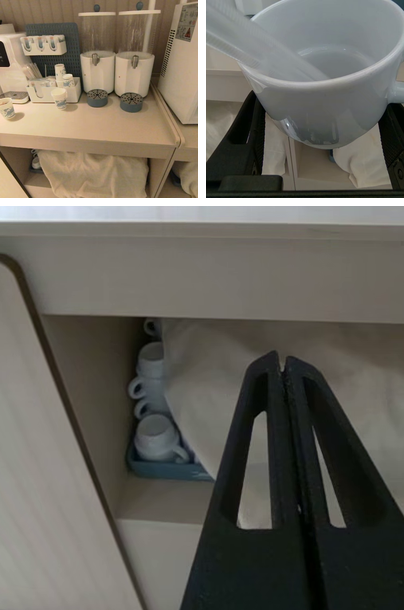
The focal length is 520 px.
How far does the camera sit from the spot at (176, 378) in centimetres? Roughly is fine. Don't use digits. Eighty centimetres.
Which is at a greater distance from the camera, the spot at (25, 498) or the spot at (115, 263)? The spot at (25, 498).
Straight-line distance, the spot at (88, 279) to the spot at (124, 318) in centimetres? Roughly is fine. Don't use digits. Thirty-one centimetres.
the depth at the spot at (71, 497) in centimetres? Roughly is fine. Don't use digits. Seventy-seven centimetres.
